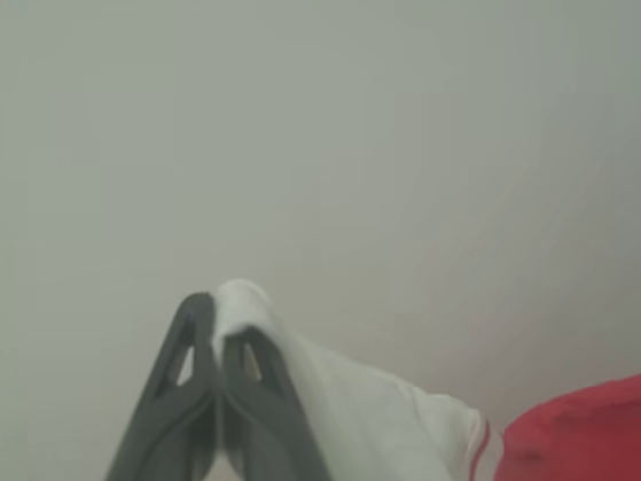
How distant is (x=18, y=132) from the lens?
0.287 meters

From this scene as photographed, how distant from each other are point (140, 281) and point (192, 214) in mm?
44

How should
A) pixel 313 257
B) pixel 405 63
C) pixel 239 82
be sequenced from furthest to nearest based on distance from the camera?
pixel 405 63, pixel 239 82, pixel 313 257

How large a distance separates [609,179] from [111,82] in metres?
0.328

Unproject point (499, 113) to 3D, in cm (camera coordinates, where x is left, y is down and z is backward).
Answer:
(-12.4, -8.8, -41.3)

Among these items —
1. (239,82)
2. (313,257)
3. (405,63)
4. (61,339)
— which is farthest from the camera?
(405,63)

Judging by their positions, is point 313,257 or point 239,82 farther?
point 239,82

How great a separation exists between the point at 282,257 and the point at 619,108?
0.272 meters

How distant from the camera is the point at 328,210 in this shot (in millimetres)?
314

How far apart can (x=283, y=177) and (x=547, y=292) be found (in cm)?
19.0

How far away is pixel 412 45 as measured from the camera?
420mm

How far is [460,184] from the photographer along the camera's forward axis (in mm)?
365

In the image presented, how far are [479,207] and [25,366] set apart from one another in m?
0.275

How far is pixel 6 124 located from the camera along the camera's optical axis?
289mm

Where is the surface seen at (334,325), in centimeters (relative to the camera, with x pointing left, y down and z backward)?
(-0.8, 4.9, -32.3)

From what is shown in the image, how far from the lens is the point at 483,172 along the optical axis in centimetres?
37.8

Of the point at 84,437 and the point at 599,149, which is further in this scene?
the point at 599,149

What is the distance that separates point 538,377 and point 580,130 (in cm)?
16.9

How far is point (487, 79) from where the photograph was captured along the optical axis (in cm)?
42.8

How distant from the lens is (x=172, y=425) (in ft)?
0.234

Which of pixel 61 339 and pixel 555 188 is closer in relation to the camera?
pixel 61 339

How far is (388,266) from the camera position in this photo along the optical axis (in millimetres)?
332

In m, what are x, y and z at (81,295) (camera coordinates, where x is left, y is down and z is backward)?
(0.119, 0.027, -0.267)
